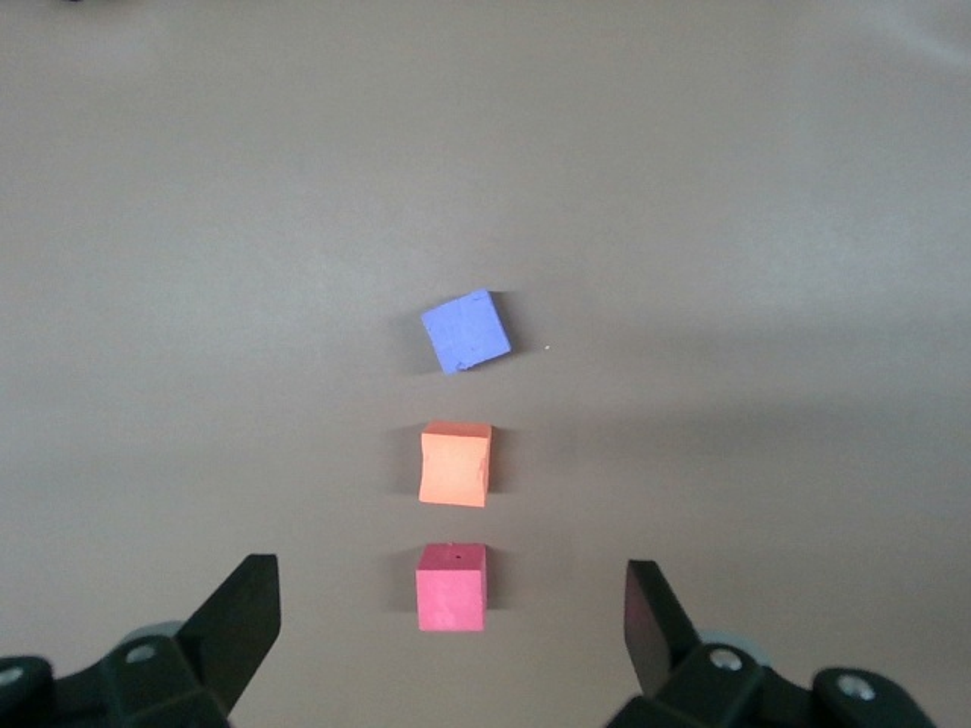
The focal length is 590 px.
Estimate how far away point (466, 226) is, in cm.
55.8
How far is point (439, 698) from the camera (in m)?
0.609
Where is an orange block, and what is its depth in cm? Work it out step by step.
Pixel: (457, 464)
Opposite edges: (422, 462), (490, 466)
Apparent size = √((490 − 422)² + (466 − 462)²) = 68 px
True size ≈ 6.1 cm
Depth = focal length × true size / apparent size = 590 × 6.1 / 68 = 52.9 cm
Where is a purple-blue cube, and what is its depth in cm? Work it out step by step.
Pixel: (465, 329)
Opposite edges: (432, 346), (501, 318)
Apparent size = √((501 − 432)² + (346 − 318)²) = 74 px
True size ≈ 6.4 cm
Depth = focal length × true size / apparent size = 590 × 6.4 / 74 = 51.0 cm
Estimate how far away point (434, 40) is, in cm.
54.2
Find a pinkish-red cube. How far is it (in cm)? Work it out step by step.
Pixel: (451, 586)
Opposite edges: (452, 543), (452, 631)
Apparent size = 631 − 543 = 88 px
True size ≈ 8.0 cm
Depth = focal length × true size / apparent size = 590 × 8.0 / 88 = 53.6 cm
